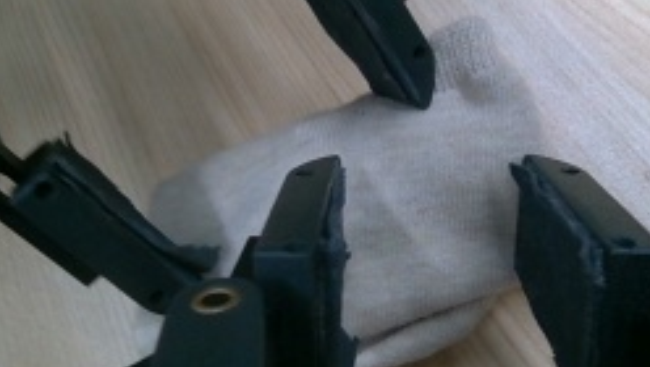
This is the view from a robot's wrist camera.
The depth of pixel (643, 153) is thirteen centimetres.
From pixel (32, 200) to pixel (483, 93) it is seven centimetres.
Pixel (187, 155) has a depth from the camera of sixteen centimetres.
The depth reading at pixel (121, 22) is nineteen centimetres.
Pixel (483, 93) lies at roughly ten centimetres from the camera.
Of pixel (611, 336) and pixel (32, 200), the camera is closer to pixel (611, 336).
